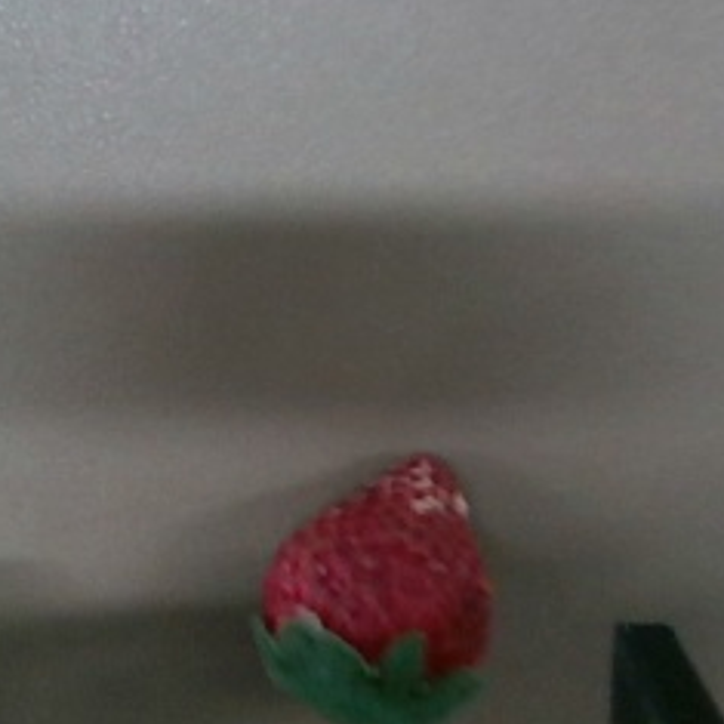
**Question:** Could you tell me the width of the strawberry? I need it in centimetres. Digits only.
**Answer:** 3.2

**Question:** So how far away from us is the strawberry in this picture? I need it in centimetres. Digits only.
**Answer:** 15.2

